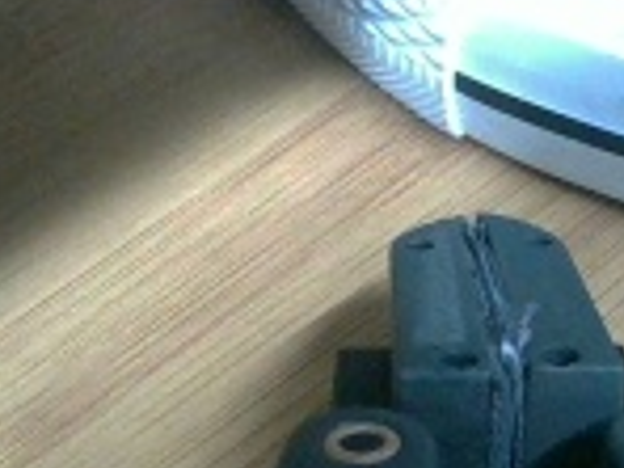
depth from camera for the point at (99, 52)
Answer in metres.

~0.153 metres

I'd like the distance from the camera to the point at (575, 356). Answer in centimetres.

~7.5 centimetres

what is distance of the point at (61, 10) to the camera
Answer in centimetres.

~16.0 centimetres

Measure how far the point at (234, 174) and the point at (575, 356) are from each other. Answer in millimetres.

~70 millimetres

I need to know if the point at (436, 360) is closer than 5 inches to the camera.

yep

